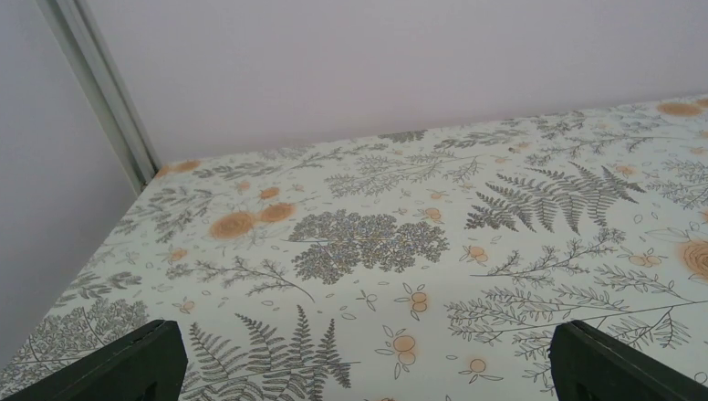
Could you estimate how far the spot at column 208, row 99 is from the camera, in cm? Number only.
46.4
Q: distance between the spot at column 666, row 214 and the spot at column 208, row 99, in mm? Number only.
461
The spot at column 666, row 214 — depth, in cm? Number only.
29.4
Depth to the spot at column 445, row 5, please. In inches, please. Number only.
16.1
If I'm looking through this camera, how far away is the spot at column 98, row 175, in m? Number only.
0.433
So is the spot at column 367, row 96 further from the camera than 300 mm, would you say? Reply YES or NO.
YES.
